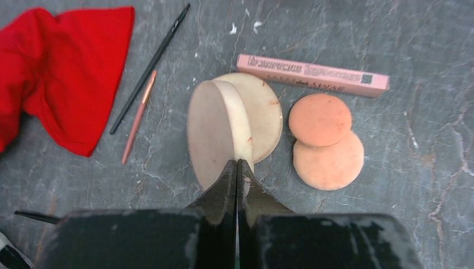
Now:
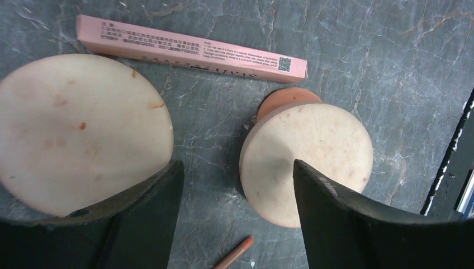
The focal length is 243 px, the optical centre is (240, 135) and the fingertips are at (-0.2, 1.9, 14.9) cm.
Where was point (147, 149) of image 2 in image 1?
[265, 128]
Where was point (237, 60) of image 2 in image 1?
[327, 76]
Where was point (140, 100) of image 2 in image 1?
[265, 98]
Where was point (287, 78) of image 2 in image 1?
[369, 89]
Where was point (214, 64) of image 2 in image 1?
[311, 79]
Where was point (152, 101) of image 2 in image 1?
[272, 100]
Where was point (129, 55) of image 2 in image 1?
[261, 74]
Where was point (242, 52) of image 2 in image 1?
[332, 70]
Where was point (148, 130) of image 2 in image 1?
[267, 117]
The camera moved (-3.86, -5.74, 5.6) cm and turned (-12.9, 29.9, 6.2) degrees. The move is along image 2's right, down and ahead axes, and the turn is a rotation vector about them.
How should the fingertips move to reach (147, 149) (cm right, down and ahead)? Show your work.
In image 1: (265, 128)
Lens distortion: small
Corrected for the turn = (265, 128) rotated by (12.9, -29.9, -6.2) degrees = (125, 72)
Disparity in y = 72 − 149 = -77 px
Pixels from centre = 72 − 135 = -63 px
Depth = (focal length × move down − pixels from centre × move ahead) / disparity = (243 × (-5.74) − (-63) × 5.6) / (-77) = (-1394.82 − (-352.8)) / (-77) = -1042.02 / (-77) = 13.5 cm
Right of the camera = (x − centre x) × depth / focal length = (147 − 240) × 13.5 / 243 = -5.2 cm
Down from the camera = (y − centre y) × depth / focal length = (149 − 135) × 13.5 / 243 = 0.8 cm
From the fingertips = (right, down, depth) − fingertips = (-5.2, 0.8, 13.5) − (-0.2, 1.9, 14.9) = (-5.0, -1.1, -1.4) cm
If I closed now, would that point be between the fingertips? maybe
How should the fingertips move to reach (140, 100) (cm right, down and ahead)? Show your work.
In image 1: (265, 98)
Lens distortion: small
Corrected for the turn = (265, 98) rotated by (12.9, -29.9, -6.2) degrees = (120, 36)
Disparity in y = 36 − 100 = -64 px
Pixels from centre = 36 − 135 = -99 px
Depth = (focal length × move down − pixels from centre × move ahead) / disparity = (243 × (-5.74) − (-99) × 5.6) / (-64) = (-1394.82 − (-554.4)) / (-64) = -840.42 / (-64) = 13.1 cm
Right of the camera = (x − centre x) × depth / focal length = (140 − 240) × 13.1 / 243 = -5.4 cm
Down from the camera = (y − centre y) × depth / focal length = (100 − 135) × 13.1 / 243 = -1.9 cm
From the fingertips = (right, down, depth) − fingertips = (-5.4, -1.9, 13.1) − (-0.2, 1.9, 14.9) = (-5.2, -3.8, -1.8) cm
If I closed now, would that point be between the fingertips? no
